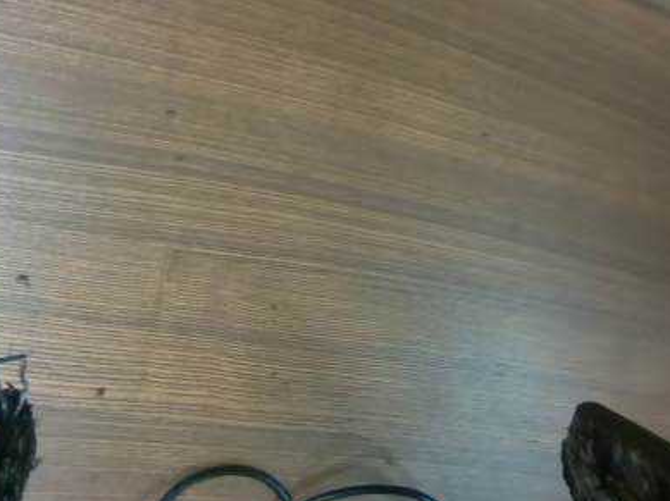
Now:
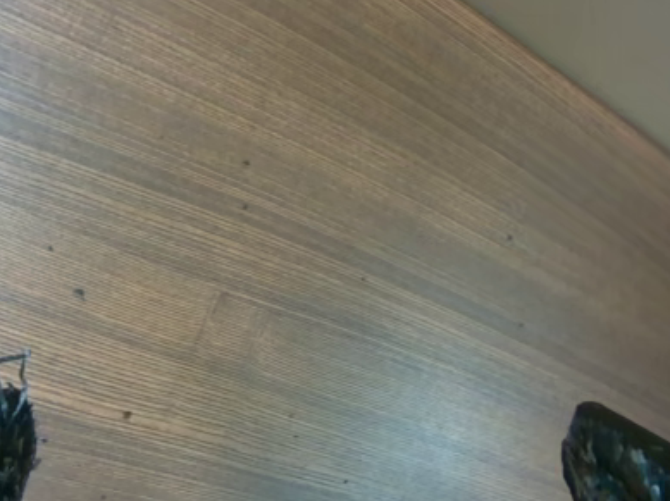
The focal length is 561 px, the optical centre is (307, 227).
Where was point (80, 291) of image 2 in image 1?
[23, 277]
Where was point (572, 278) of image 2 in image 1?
[564, 164]
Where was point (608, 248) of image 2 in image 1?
[601, 125]
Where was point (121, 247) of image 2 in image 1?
[56, 224]
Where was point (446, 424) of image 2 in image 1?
[450, 343]
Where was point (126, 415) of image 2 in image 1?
[100, 392]
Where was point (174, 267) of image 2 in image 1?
[117, 234]
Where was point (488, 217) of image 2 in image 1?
[454, 118]
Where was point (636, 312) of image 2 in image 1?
[647, 188]
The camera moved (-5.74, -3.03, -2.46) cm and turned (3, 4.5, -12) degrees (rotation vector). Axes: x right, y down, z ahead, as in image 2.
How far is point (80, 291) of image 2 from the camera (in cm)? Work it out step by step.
Match in image 1: (23, 277)
Lens distortion: small
Corrected for the turn = (23, 277) rotated by (-3, -4.5, 12) degrees = (-43, 241)
Disparity in x = -43 - 80 = -123 px
Pixels from centre = -43 - 307 = -350 px
Depth = (focal length × move right - pixels from centre × move ahead) / disparity = (561 × (-5.74) - (-350) × (-2.46)) / (-123) = (-3220.14 - 861) / (-123) = -4081.14 / (-123) = 33.2 cm
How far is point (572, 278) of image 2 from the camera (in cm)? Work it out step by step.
Match in image 1: (564, 164)
Lens distortion: small
Corrected for the turn = (564, 164) rotated by (-3, -4.5, 12) degrees = (516, 243)
Disparity in x = 516 - 572 = -56 px
Pixels from centre = 516 - 307 = 209 px
Depth = (focal length × move right - pixels from centre × move ahead) / disparity = (561 × (-5.74) - 209 × (-2.46)) / (-56) = (-3220.14 - (-514.14)) / (-56) = -2706 / (-56) = 48.3 cm
